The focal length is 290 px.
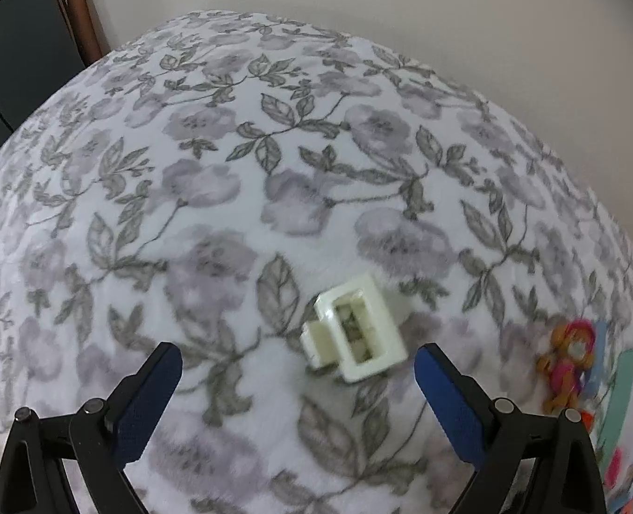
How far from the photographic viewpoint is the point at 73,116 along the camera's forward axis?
0.244 metres

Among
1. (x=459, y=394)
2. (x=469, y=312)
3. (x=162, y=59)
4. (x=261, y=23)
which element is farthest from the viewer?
(x=261, y=23)

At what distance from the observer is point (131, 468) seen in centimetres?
11.6

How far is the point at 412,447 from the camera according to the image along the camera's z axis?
14.1 cm

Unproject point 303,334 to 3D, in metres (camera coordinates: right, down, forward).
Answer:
(-0.007, 0.046, 0.165)

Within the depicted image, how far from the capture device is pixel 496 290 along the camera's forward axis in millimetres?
187

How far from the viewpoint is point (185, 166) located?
21.0 cm

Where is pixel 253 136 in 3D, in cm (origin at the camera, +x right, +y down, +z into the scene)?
(-5.3, -10.4, 22.8)

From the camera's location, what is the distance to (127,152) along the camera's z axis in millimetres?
215

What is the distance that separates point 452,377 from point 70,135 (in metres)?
0.417

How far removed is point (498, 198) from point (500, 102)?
218 mm

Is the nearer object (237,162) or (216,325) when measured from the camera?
(216,325)

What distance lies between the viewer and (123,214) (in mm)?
188

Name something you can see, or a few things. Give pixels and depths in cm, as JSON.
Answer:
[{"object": "cream hair clip", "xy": [356, 334], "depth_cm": 16.7}]

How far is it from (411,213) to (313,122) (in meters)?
0.120

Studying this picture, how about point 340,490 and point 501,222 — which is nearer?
point 340,490

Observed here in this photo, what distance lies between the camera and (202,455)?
0.129m

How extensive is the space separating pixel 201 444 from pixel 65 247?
19.1 centimetres
